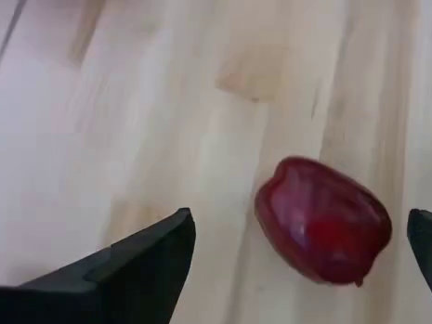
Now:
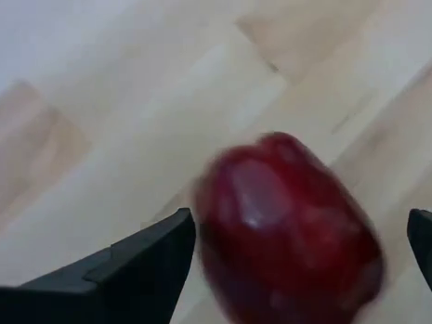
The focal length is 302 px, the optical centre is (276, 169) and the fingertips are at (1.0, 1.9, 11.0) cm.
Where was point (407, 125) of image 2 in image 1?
[352, 88]
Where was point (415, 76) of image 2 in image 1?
[338, 52]
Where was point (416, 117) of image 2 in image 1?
[354, 79]
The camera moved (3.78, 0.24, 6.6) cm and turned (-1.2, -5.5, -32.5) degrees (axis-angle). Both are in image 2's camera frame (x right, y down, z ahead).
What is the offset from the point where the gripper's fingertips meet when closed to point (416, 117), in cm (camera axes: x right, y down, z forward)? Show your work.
Match in image 1: (354, 79)
Lens distortion: small, but the shift is too small to rely on once the turn is undone
Depth by eye ≈ 17.8 cm
Right of the camera = (x - centre x) · depth / focal length = (416 - 276) · 17.8 / 302 = 8.3 cm
Down from the camera = (y - centre y) · depth / focal length = (117 - 169) · 17.8 / 302 = -3.1 cm
From the fingertips = (right, down, depth) - fingertips = (8.3, -3.1, 17.8) - (1.0, 1.9, 11.0) = (7.3, -5.0, 6.8) cm
Between the fingers? no
